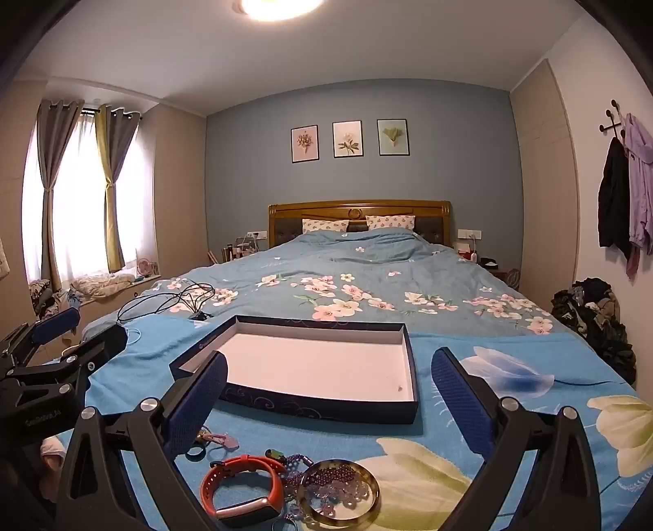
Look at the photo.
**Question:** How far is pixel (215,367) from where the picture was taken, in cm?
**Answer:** About 9.2 cm from the camera.

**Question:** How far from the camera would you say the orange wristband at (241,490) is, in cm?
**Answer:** That's 14.1 cm.

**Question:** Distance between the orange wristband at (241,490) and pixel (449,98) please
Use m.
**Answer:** Somewhere around 2.912 m.

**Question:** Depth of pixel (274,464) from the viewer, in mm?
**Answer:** The camera is 151 mm from pixel (274,464).

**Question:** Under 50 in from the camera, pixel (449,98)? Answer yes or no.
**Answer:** No.

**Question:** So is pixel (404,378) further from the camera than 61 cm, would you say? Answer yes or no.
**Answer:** No.

